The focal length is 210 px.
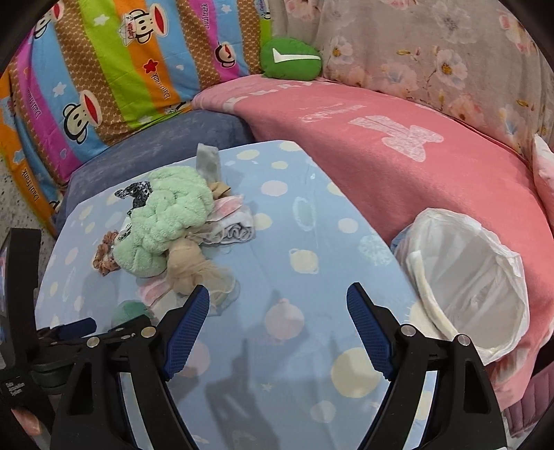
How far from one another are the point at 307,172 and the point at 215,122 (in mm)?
511

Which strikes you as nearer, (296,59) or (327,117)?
(327,117)

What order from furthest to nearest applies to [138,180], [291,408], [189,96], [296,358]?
1. [189,96]
2. [138,180]
3. [296,358]
4. [291,408]

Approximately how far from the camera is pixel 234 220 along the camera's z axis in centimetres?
26.5

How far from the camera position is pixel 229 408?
0.152 m

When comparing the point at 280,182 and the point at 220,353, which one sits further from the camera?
the point at 280,182

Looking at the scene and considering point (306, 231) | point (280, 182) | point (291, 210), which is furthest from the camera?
point (280, 182)

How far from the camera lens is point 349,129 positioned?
43.7cm

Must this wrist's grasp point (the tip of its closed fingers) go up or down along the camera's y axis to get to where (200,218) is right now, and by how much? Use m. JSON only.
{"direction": "up", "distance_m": 0.053}

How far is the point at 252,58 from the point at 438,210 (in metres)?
1.212

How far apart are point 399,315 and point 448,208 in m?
0.245

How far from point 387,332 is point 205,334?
0.640ft

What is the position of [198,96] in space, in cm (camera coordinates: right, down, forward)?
(-39.8, -68.1, 86.0)

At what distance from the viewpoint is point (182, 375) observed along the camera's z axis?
17.3 centimetres

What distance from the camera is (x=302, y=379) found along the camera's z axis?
17.1cm

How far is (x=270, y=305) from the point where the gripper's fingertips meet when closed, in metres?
0.108

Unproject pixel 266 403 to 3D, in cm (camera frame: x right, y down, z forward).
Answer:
(-1.2, 16.2, 15.6)

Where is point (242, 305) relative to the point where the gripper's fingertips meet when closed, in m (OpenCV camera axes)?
(-0.041, 0.045, 0.100)

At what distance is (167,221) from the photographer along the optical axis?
205 millimetres

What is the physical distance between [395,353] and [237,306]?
0.191 metres

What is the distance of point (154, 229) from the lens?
201 millimetres

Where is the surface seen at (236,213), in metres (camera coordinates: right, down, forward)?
(-0.054, -0.024, 0.271)

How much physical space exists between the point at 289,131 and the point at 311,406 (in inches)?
23.04

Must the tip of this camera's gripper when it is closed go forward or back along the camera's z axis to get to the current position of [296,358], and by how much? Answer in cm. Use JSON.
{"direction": "forward", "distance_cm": 5.8}

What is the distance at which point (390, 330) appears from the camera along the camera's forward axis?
0.074 meters

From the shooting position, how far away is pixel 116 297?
233 millimetres

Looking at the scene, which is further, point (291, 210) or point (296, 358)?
point (291, 210)
